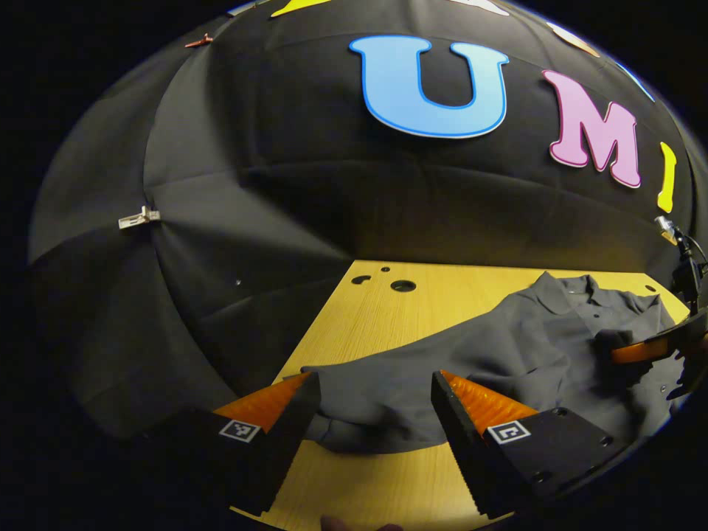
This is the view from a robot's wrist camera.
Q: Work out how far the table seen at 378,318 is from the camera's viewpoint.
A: approximately 38.4 cm
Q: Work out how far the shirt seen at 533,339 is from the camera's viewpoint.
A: approximately 25.3 cm
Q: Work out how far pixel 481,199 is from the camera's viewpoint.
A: approximately 42.0 cm
